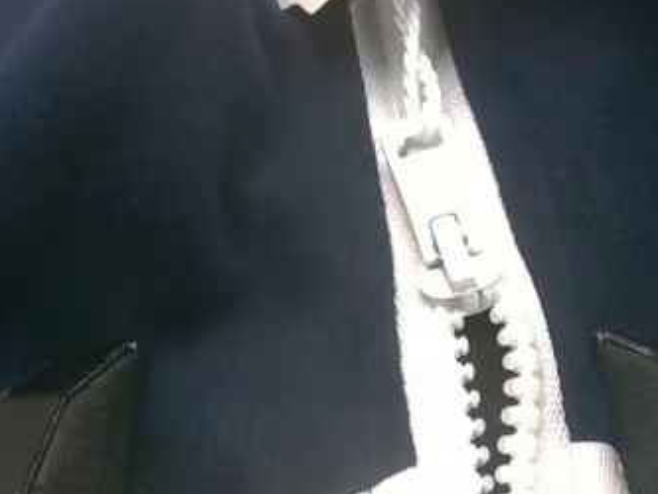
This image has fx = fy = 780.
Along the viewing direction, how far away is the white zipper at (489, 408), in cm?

10.0 cm

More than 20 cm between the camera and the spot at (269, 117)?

no

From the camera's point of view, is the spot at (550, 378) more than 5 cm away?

yes

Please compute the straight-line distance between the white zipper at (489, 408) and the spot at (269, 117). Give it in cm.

4.9 cm

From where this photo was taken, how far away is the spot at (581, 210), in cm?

10.8 cm

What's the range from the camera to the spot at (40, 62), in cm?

9.2 cm

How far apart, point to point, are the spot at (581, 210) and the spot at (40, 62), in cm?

7.2 cm

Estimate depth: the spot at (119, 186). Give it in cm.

9.7 cm

